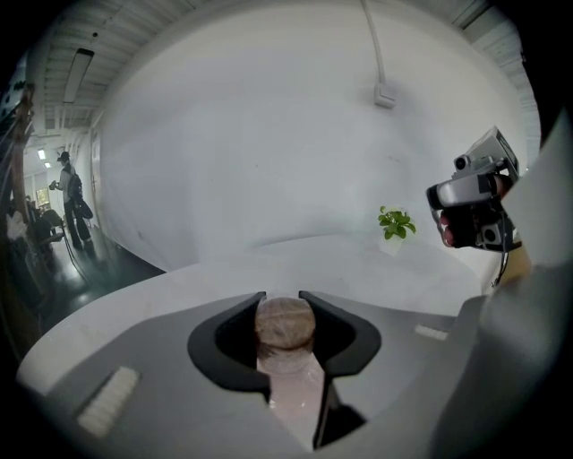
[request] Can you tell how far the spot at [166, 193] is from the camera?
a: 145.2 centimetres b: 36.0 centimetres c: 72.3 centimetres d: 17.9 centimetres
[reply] c
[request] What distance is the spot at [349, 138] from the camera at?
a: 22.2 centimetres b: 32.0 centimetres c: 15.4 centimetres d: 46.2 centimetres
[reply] d
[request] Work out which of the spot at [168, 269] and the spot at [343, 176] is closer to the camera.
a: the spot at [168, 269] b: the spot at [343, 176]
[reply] b
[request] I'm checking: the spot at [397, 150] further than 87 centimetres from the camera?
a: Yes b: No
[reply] b
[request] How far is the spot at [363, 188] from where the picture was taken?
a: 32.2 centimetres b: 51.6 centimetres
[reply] b
